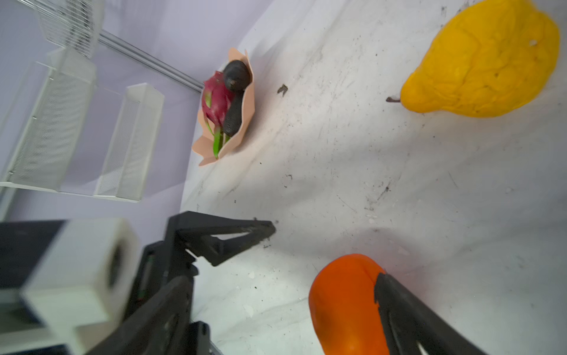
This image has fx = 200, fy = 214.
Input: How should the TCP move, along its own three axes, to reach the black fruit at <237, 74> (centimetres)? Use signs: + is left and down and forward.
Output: [8.3, -7.7, 34.8]
